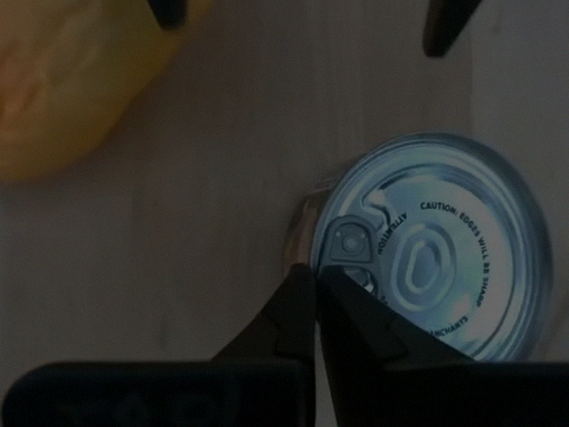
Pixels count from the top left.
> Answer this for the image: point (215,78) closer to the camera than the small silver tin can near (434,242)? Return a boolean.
false
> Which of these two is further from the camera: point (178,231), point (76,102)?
point (178,231)
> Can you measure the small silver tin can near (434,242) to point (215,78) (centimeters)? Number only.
10
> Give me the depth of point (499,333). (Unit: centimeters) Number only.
12
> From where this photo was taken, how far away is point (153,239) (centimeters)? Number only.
15
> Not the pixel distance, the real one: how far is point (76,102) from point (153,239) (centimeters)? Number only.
6
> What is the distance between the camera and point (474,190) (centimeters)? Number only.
12
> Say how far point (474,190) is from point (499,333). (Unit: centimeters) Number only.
5
